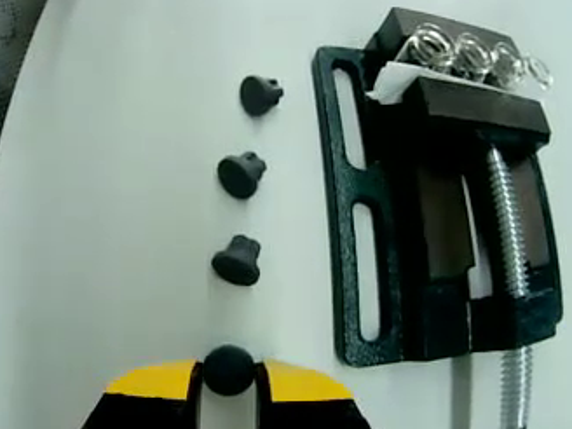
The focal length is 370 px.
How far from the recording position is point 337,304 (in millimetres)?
147

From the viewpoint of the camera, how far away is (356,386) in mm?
142

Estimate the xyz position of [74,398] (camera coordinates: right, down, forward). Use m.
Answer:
(-0.081, 0.077, 0.118)

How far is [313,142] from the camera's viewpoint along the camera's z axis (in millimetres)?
167

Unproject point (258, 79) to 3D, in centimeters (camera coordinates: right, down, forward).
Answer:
(-1.1, -6.0, 15.6)

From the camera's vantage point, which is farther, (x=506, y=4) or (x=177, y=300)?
(x=506, y=4)

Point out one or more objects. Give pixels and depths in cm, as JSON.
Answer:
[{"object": "vials", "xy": [473, 56], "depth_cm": 13.5}, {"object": "vise", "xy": [353, 232], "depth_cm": 15.3}, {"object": "loose stoppers", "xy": [243, 173], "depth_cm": 14.2}]

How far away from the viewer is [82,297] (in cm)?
12.9

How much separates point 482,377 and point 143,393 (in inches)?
6.14

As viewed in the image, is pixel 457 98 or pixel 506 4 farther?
pixel 506 4

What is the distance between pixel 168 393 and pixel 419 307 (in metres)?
0.096

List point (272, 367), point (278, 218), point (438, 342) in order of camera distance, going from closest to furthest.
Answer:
point (272, 367), point (438, 342), point (278, 218)

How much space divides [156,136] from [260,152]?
0.047 meters

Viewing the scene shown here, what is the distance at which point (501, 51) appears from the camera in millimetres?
142

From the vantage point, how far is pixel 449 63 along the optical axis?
131 mm

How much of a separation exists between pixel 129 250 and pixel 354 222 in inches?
3.70

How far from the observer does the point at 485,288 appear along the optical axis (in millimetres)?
138

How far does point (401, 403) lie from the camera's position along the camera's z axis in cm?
14.3
